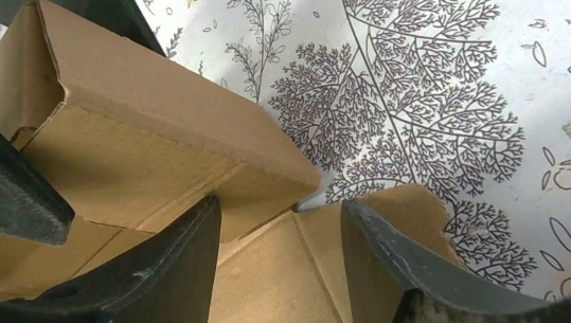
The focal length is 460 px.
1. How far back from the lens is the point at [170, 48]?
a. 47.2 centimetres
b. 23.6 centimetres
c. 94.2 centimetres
b. 23.6 centimetres
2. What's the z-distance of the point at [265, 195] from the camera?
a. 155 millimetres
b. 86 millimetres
a. 155 millimetres
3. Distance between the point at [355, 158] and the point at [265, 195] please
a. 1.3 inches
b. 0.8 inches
a. 1.3 inches
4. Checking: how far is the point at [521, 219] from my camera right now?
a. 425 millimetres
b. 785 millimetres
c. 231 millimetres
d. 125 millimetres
d. 125 millimetres
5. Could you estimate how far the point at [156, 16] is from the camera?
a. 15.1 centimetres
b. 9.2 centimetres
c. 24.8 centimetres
c. 24.8 centimetres
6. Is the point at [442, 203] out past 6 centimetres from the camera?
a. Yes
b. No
a. Yes
